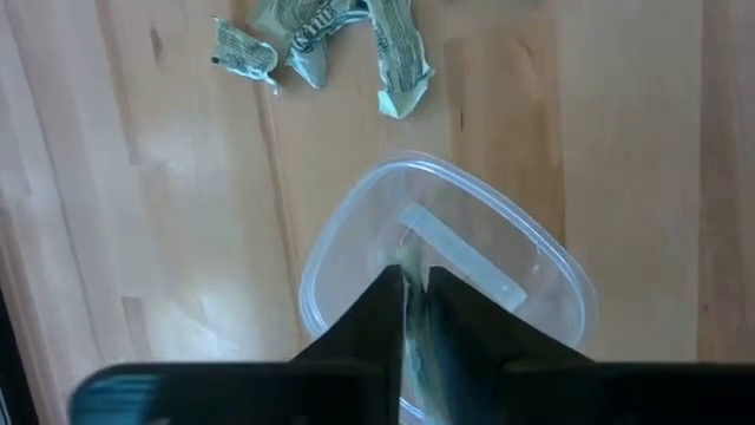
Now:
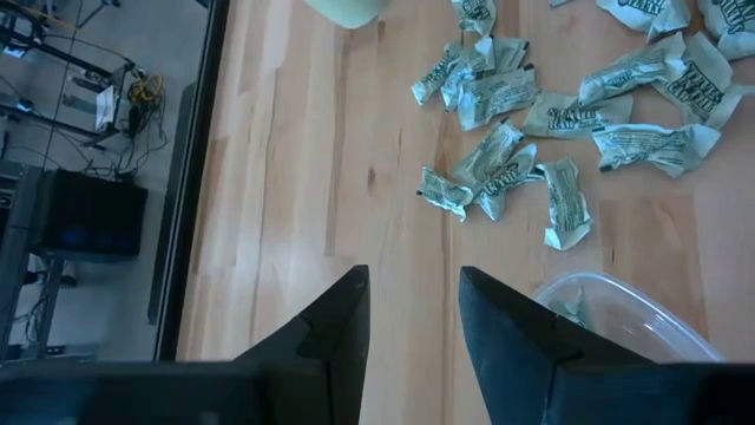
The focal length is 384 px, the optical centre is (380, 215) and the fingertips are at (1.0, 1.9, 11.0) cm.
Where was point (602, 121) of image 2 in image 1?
out of view
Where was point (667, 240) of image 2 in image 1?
[524, 88]
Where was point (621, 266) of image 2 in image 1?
[471, 132]
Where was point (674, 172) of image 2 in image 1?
out of view
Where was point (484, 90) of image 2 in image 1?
out of view
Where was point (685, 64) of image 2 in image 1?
out of view
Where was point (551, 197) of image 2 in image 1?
[378, 43]
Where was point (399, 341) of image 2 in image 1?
[239, 259]
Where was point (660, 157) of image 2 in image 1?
out of view
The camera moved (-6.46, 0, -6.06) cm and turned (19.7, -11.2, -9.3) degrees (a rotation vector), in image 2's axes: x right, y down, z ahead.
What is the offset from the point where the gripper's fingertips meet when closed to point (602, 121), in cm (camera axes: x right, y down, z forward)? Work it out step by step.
In image 1: out of view, so can't triangulate
Estimated depth ≈ 22.5 cm
Right of the camera = (x - centre x) * depth / focal length = (602 - 380) * 22.5 / 384 = 13.0 cm
Down from the camera = (y - centre y) * depth / focal length = (121 - 215) * 22.5 / 384 = -5.5 cm
Offset = (right, down, depth) - fingertips = (13.0, -5.5, 22.5) - (1.0, 1.9, 11.0) = (12.0, -7.4, 11.5) cm
Is that point where the fingertips would close? no
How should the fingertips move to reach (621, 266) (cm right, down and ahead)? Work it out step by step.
In image 1: (471, 132)
Lens distortion: small
With the camera's turn undone = (471, 132) rotated by (-19.7, 11.2, 9.3) degrees = (557, 288)
Disparity in x = 557 - 621 = -64 px
Pixels from centre = 557 - 380 = 177 px
Depth = (focal length * move right - pixels from centre * move ahead) / disparity = (384 * (-6.46) - 177 * (-6.06)) / (-64) = (-2480.64 - (-1072.62)) / (-64) = -1408.02 / (-64) = 22.0 cm
Right of the camera = (x - centre x) * depth / focal length = (621 - 380) * 22.0 / 384 = 13.8 cm
Down from the camera = (y - centre y) * depth / focal length = (266 - 215) * 22.0 / 384 = 2.9 cm
Offset = (right, down, depth) - fingertips = (13.8, 2.9, 22.0) - (1.0, 1.9, 11.0) = (12.8, 1.0, 11.0) cm
Is that point where the fingertips would close? no
